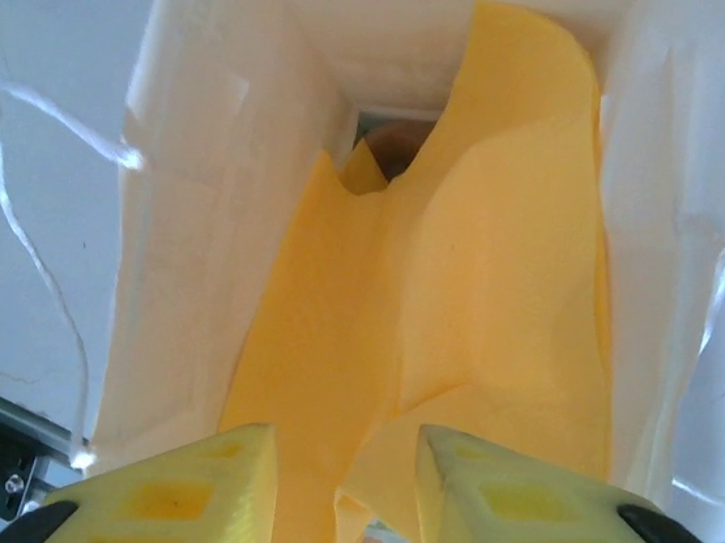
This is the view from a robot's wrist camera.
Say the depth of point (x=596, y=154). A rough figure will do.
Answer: Around 15 cm.
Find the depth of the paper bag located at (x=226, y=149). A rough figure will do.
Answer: Around 16 cm.
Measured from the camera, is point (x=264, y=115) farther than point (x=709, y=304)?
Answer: Yes.
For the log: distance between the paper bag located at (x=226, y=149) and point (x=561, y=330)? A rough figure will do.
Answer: Around 12 cm.
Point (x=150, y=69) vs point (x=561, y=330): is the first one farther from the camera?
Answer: No.
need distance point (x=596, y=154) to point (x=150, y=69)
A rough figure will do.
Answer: Around 12 cm.
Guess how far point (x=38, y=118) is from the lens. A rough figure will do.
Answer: Around 40 cm.
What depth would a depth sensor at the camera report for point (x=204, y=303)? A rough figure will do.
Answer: Around 17 cm.
